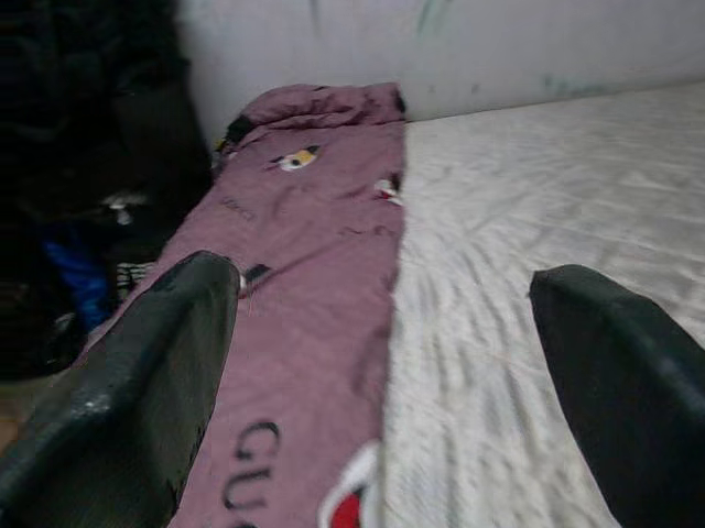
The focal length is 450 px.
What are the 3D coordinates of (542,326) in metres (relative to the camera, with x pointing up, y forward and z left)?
(-0.015, 0.101, -0.043)

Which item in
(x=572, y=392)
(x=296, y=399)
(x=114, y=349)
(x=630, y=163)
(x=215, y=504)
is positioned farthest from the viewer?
(x=630, y=163)

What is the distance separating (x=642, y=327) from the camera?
0.069 metres

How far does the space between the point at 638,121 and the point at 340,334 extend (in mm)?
898

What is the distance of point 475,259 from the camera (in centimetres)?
64.9

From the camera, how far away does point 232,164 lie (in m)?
1.126

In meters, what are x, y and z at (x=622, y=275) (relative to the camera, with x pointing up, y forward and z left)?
(-0.021, 0.563, -0.341)

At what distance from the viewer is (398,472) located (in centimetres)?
39.3

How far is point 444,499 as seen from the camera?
36.6 cm

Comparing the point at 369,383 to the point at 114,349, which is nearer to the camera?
the point at 114,349

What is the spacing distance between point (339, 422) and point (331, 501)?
7.2 centimetres

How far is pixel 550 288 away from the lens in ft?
0.313

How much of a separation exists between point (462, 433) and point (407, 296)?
22.0cm

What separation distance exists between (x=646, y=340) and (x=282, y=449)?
0.386 m

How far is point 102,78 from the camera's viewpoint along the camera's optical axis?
88.9 cm

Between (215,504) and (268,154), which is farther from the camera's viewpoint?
(268,154)

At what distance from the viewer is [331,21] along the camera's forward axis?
118.4cm

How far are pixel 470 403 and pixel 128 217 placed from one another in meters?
0.977

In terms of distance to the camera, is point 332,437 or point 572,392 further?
point 332,437

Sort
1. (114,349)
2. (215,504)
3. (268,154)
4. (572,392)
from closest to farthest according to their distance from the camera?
(114,349)
(572,392)
(215,504)
(268,154)

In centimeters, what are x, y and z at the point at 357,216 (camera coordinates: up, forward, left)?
(7.4, 78.1, -0.9)

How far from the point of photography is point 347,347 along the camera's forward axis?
0.501 m

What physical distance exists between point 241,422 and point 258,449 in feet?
0.136
